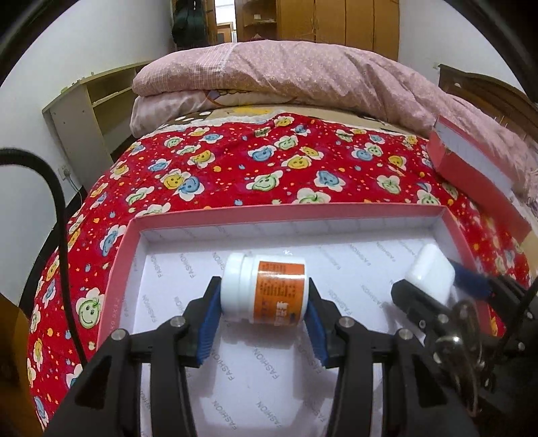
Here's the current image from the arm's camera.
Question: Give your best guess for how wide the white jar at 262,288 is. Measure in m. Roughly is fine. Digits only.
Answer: 0.04

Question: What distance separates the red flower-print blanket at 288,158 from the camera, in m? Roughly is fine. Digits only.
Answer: 0.24

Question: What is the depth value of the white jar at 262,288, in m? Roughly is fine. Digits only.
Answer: 0.09

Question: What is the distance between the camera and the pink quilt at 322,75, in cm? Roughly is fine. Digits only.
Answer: 42

